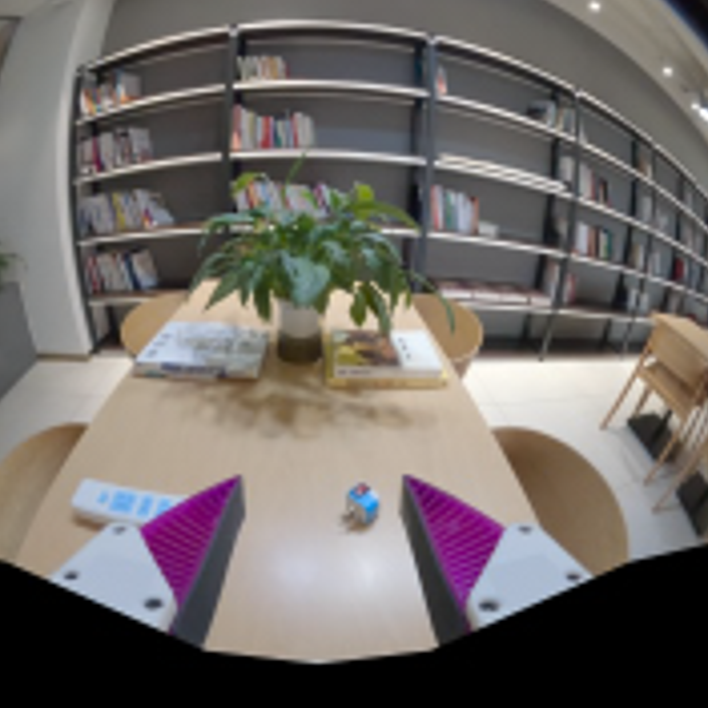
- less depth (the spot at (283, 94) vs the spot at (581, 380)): spot at (283, 94)
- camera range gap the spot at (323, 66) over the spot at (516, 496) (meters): 1.14
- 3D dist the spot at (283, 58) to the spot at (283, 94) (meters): 0.28
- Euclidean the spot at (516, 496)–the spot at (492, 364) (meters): 1.99
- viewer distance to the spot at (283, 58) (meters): 1.51
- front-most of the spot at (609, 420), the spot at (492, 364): spot at (609, 420)
